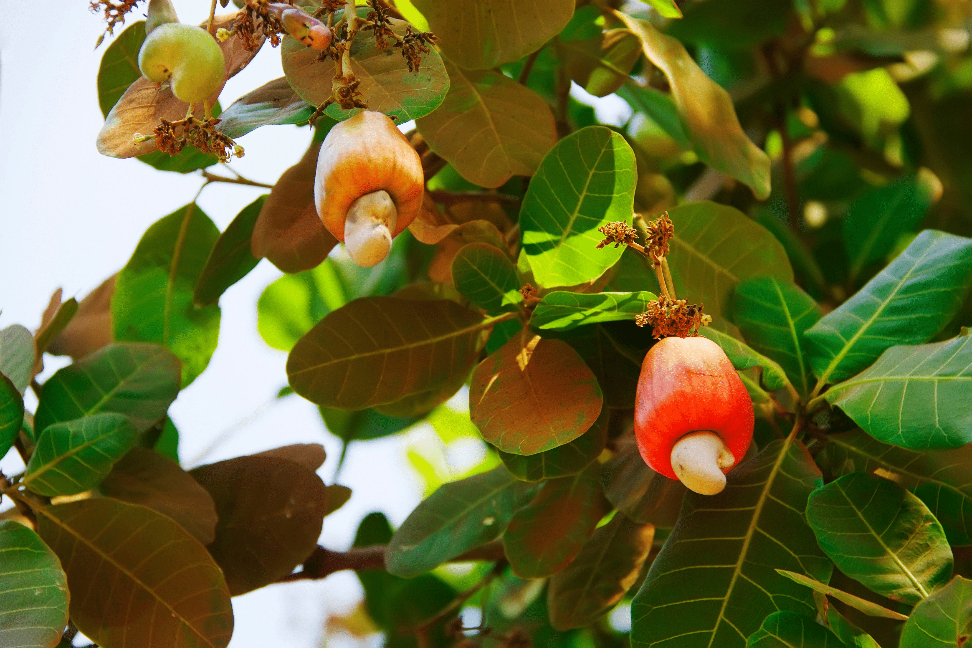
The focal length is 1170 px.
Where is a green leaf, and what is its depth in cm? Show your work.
Position in the image: (384, 352)
Opposite edges: (287, 373), (491, 325)
Size in the image = sqrt((491 - 287)**2 + (373 - 325)**2) = 210 px
Real size ~ 12.6 cm
Distance = focal length * real size / size in the image = 1170 * 12.6 / 210 = 70.2 cm
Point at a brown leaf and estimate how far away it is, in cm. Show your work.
Position in the image: (158, 105)
Opposite edges: (98, 150), (240, 43)
Size in the image = sqrt((240 - 98)**2 + (150 - 43)**2) = 178 px
Real size ~ 9.9 cm
Distance = focal length * real size / size in the image = 1170 * 9.9 / 178 = 65.1 cm
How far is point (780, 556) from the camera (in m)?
0.64
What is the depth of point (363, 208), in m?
0.56
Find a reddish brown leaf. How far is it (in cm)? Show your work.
Position in the image: (534, 395)
Opposite edges: (469, 404), (599, 387)
Size in the image = sqrt((599 - 469)**2 + (404 - 387)**2) = 131 px
Real size ~ 7.3 cm
Distance = focal length * real size / size in the image = 1170 * 7.3 / 131 = 65.2 cm
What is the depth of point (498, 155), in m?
0.71
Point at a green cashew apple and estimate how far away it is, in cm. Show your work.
Position in the image: (183, 60)
Opposite edges: (146, 38), (221, 84)
Size in the image = sqrt((221 - 146)**2 + (84 - 38)**2) = 88 px
Real size ~ 4.2 cm
Distance = focal length * real size / size in the image = 1170 * 4.2 / 88 = 55.8 cm
